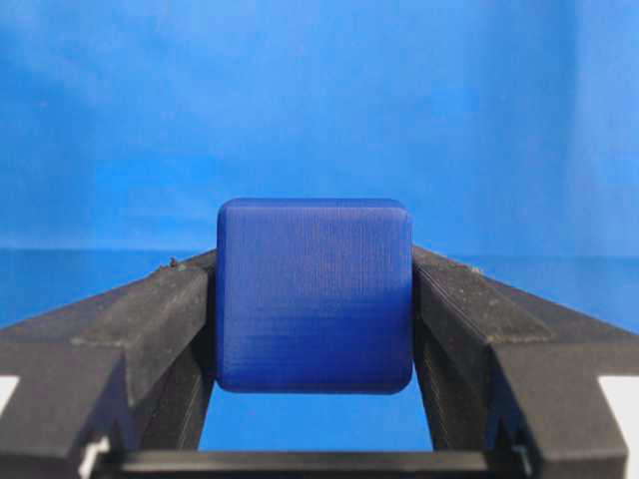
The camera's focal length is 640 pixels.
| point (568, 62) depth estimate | 39.0 cm. |
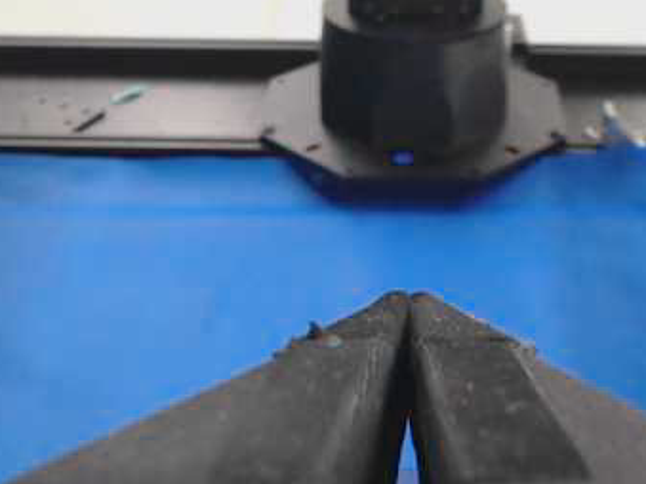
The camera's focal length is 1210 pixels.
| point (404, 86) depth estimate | 76.2 cm. |
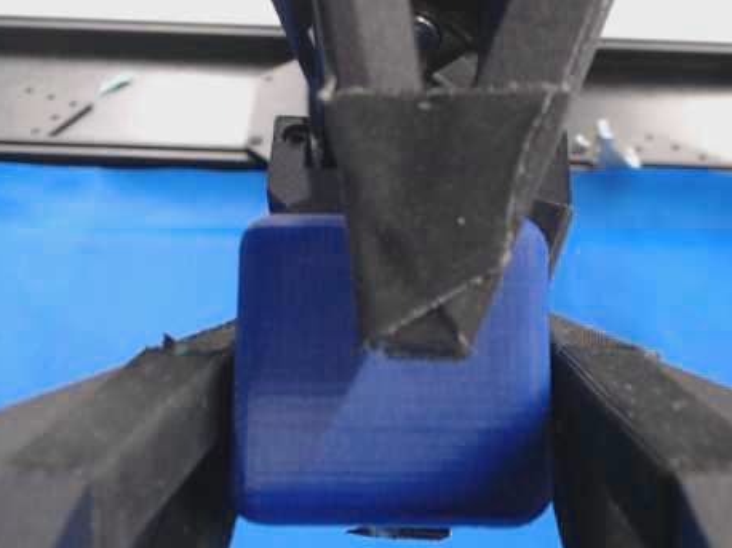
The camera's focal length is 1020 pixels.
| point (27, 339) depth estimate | 56.4 cm. |
